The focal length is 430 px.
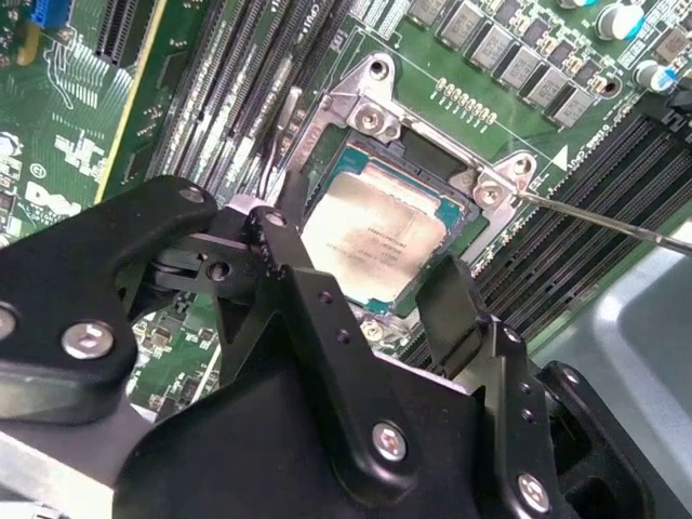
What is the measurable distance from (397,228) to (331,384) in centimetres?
8.6

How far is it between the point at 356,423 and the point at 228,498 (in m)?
0.02

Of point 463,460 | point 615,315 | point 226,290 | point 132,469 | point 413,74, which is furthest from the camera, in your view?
point 615,315

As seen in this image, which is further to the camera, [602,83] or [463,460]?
[602,83]

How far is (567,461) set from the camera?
0.324 feet

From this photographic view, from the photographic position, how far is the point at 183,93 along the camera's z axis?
13.1 centimetres

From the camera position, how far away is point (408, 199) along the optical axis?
14.1 cm

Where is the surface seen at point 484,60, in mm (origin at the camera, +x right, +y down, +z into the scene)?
(39, -55, 119)

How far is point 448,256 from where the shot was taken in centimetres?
15.0

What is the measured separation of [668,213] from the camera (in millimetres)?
145

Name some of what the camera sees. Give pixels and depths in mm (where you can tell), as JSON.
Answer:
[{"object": "socket", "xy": [373, 112], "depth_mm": 129}, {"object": "thin lever rod", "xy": [606, 223]}]

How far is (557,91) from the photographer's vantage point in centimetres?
12.2

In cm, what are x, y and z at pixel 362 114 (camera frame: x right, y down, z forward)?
(0.6, -4.3, 12.9)

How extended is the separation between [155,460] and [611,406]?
148mm

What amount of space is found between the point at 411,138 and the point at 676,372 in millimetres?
111

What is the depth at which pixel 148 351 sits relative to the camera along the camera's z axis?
0.627 ft

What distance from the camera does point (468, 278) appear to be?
0.14 m

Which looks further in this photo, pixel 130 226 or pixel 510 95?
pixel 510 95
